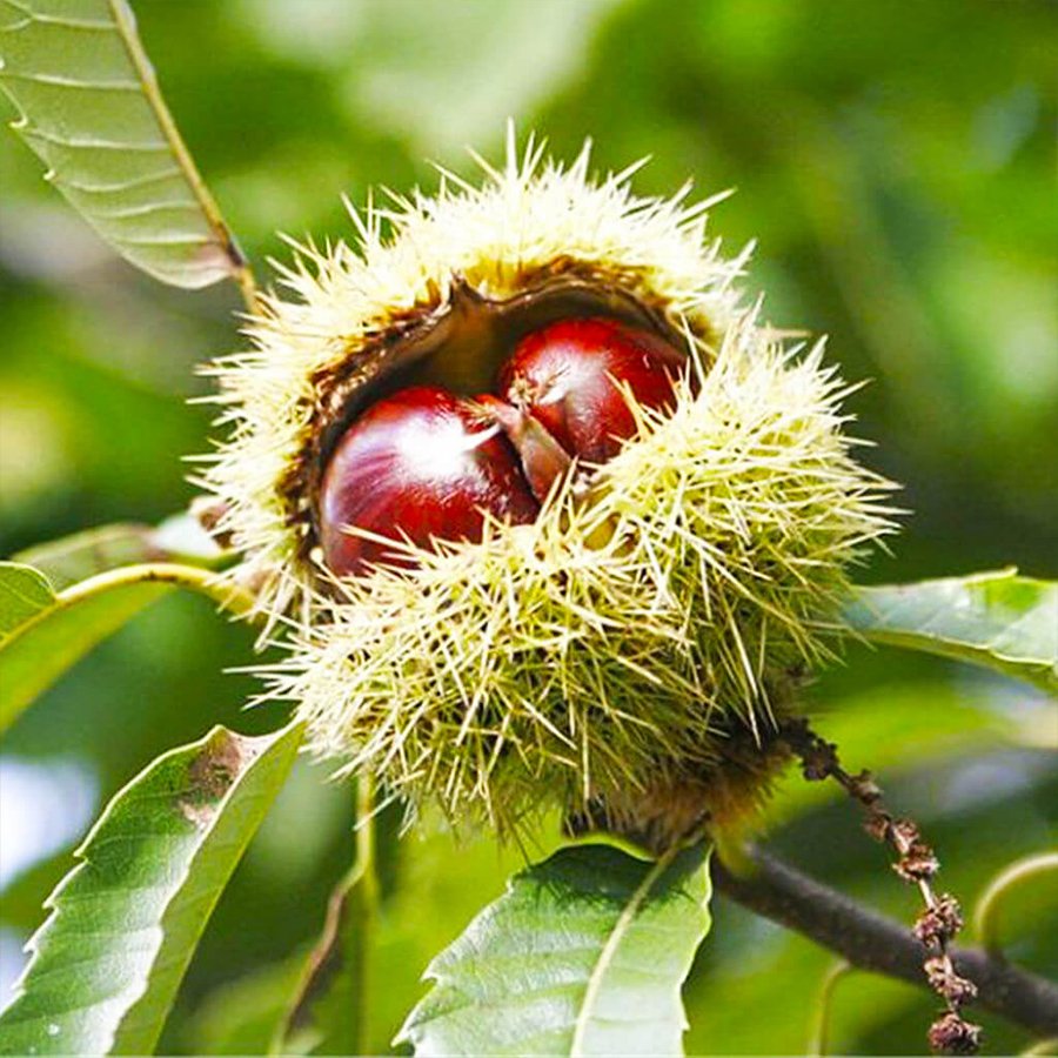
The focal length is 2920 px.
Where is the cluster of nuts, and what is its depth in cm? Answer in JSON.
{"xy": [488, 441], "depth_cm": 33.6}
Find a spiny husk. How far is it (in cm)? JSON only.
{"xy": [610, 556], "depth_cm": 32.4}
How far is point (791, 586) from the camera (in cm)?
33.0
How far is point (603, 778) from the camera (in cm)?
32.7
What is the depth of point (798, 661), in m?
0.34
